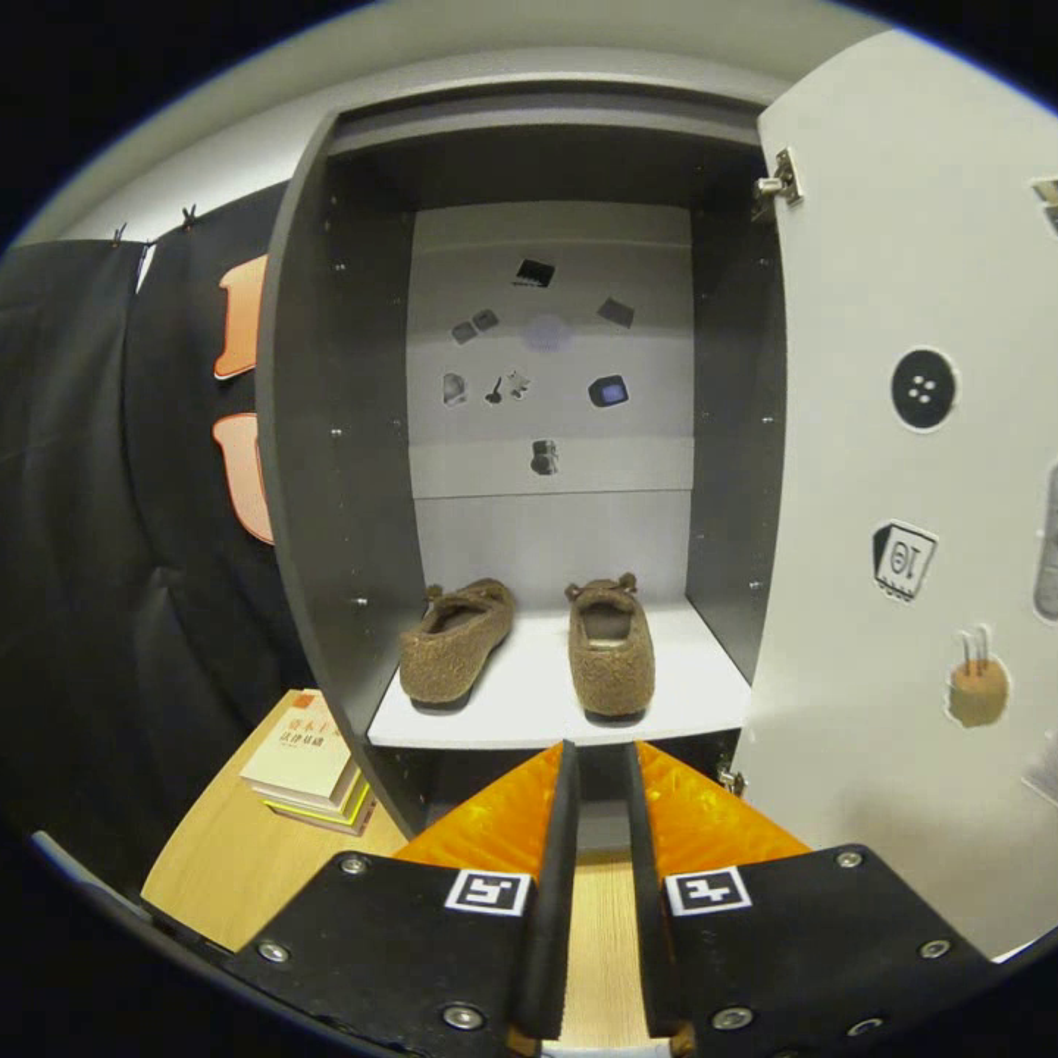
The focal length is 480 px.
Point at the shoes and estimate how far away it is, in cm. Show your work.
Position in the image: (609, 648)
Opposite edges: (569, 657), (653, 643)
Apparent span = √((653 − 569)² + (657 − 643)²) = 85 px
True span ≈ 7.4 cm
Distance = focal length × true span / apparent span = 480 × 7.4 / 85 = 41.8 cm
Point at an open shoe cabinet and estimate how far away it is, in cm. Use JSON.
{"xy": [335, 485], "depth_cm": 37.3}
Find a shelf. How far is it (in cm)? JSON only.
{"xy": [528, 707], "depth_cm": 42.6}
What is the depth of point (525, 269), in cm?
49.8
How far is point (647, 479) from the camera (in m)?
0.595
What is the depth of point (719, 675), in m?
0.473
